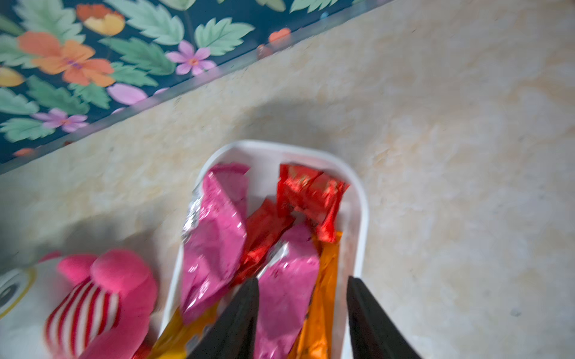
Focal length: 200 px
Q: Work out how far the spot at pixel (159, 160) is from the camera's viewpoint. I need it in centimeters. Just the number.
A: 29
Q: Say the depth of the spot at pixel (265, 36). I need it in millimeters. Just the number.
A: 280
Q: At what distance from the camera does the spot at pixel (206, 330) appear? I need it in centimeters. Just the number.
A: 17
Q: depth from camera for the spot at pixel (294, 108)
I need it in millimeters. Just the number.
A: 262
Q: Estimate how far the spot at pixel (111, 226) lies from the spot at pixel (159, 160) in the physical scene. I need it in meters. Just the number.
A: 0.11
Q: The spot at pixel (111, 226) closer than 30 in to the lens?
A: Yes
